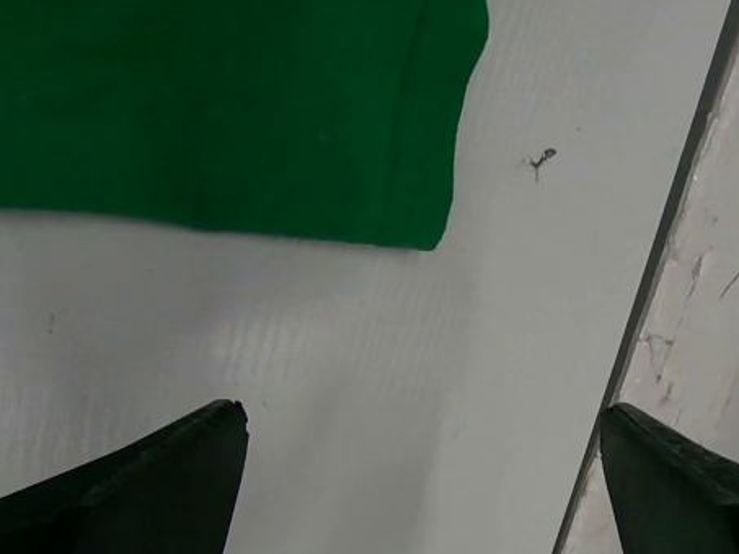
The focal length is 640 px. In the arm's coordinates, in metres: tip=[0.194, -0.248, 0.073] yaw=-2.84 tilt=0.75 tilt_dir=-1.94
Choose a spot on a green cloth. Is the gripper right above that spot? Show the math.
Green cloth: pixel (260, 88)
Going straight down, the gripper lands at: (325, 338)
Gap right in the image ≈ -0.016 m
Gap up in the image ≈ 0.074 m
Image right, in the arm's axes = (cos(yaw), sin(yaw)) = (cos(-2.84), sin(-2.84)) = (-0.955, -0.297)
Image up, in the arm's axes = (-sin(yaw), cos(yaw)) = (0.297, -0.955)
Move = gap right * image right + gap up * image up = -0.016 * (-0.955, -0.297) + 0.074 * (0.297, -0.955) = (0.037, -0.066) m
Target = tip + move = (0.194, -0.248) + (0.037, -0.066) = (0.231, -0.314) m
Length of the move = sqrt(0.037^2 + (-0.066)^2) = 0.076 m
Lined up (within 0.02 m)? 0.076 >= 0.02, so no
